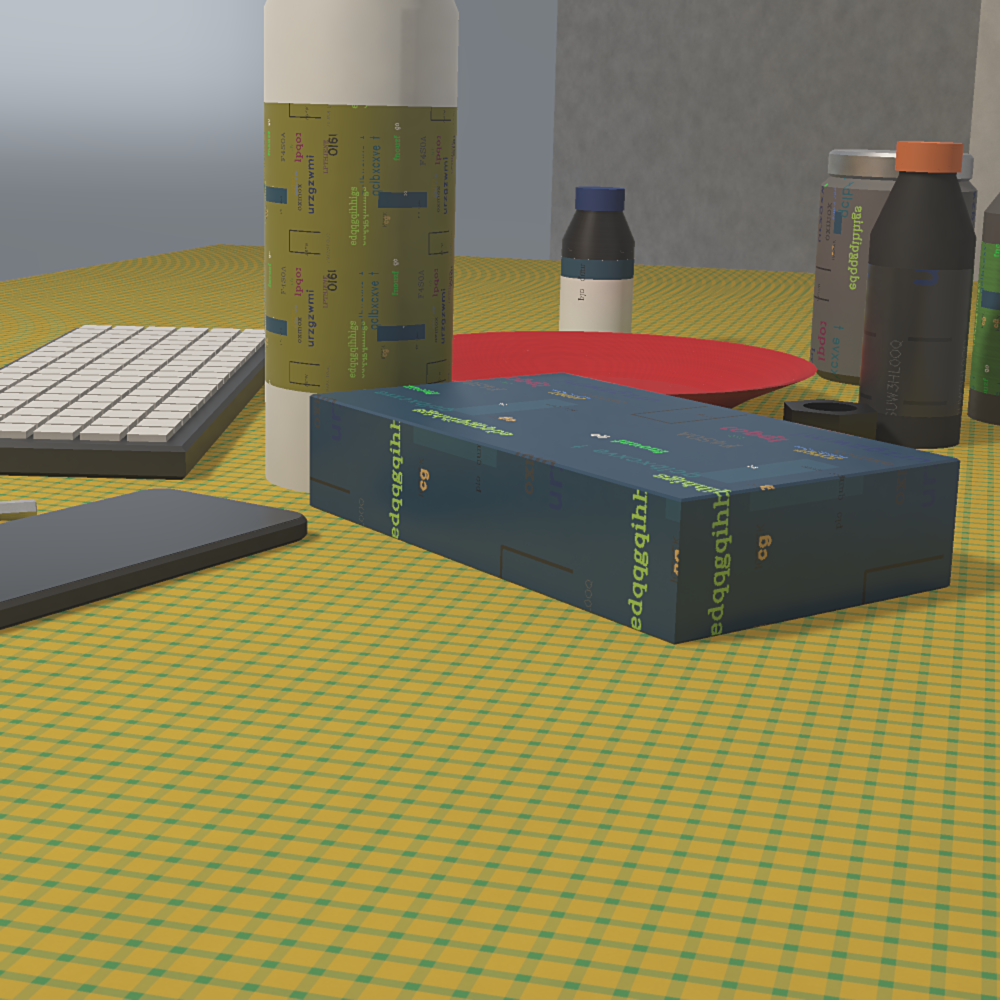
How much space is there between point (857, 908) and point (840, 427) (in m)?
0.464

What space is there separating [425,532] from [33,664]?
16.9 centimetres

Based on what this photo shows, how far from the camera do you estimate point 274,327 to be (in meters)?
0.704

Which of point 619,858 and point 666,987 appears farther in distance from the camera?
point 619,858

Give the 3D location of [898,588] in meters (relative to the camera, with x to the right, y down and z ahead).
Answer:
(0.128, 0.028, 0.574)

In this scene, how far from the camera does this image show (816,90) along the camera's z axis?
5.428 metres

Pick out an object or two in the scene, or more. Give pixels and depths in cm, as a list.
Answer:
- box (637,499): 52.4 cm
- keyboard (125,400): 80.4 cm

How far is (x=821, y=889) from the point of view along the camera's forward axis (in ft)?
1.180

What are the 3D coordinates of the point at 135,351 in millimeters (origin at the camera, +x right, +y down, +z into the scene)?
(-195, -79, 955)

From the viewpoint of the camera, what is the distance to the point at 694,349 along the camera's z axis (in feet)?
3.308

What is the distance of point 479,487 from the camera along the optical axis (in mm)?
589

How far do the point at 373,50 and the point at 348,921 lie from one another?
0.409 m

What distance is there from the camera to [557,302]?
1392 millimetres

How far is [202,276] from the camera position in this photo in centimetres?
151.8

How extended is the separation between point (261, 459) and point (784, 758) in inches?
15.16

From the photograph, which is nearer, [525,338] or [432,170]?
[432,170]

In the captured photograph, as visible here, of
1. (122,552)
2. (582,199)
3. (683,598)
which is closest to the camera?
(683,598)

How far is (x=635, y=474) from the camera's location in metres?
0.541
